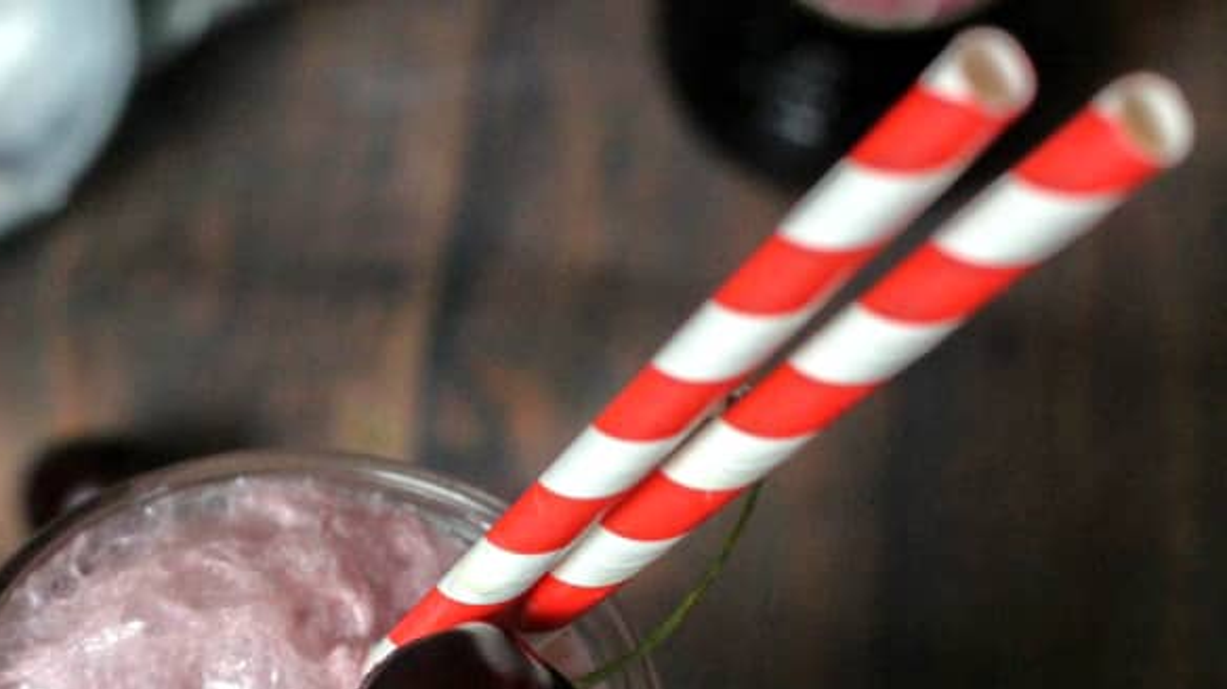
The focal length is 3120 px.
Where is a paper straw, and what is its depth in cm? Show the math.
Pixel: (879, 332)
Edge pixels: (513, 622), (1175, 93)
Size in pixels = sqrt((1175 - 513)^2 + (622 - 93)^2) = 847 px
Physical size: about 7.1 cm
Distance = focal length * physical size / size in pixels = 3120 * 7.1 / 847 = 26.2 cm
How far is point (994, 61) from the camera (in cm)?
25.1
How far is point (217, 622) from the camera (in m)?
0.323
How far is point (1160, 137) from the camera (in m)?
0.246
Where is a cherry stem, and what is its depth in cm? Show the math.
Pixel: (681, 606)
Edge pixels: (591, 687), (761, 484)
Size in pixels = sqrt((761 - 591)^2 + (687 - 484)^2) = 265 px
Physical size: about 2.6 cm
Distance = focal length * physical size / size in pixels = 3120 * 2.6 / 265 = 30.6 cm
